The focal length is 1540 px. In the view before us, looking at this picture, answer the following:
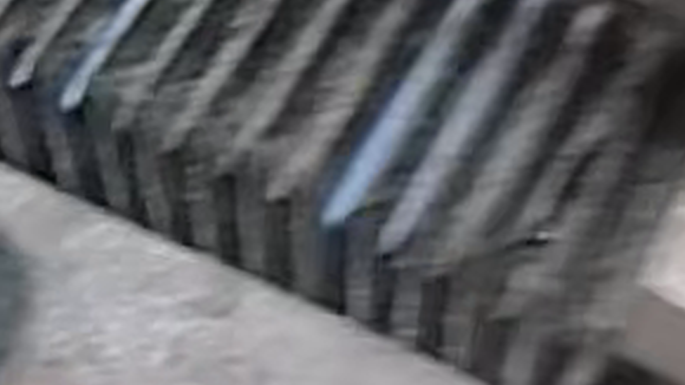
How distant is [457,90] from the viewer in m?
0.56

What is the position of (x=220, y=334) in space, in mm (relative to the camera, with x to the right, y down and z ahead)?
(-47, 55, 600)

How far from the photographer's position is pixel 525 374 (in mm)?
580

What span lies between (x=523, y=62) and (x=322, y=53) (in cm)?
7.4

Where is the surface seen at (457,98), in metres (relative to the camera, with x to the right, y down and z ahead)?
(0.041, -0.034, 0.563)

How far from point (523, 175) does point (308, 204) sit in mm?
77

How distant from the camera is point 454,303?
54.8 centimetres

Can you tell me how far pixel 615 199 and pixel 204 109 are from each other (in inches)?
5.82

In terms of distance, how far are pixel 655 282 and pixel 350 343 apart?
193mm

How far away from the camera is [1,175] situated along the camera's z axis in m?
0.64

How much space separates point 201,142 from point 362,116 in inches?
2.32

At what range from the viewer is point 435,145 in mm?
553

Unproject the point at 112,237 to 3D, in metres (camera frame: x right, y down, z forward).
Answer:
(-0.094, 0.018, 0.625)

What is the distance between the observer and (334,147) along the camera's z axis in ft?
1.80

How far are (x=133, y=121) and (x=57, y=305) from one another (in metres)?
0.09

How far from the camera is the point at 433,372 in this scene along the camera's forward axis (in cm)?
60.0

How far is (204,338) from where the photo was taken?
599 mm

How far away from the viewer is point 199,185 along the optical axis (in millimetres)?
576
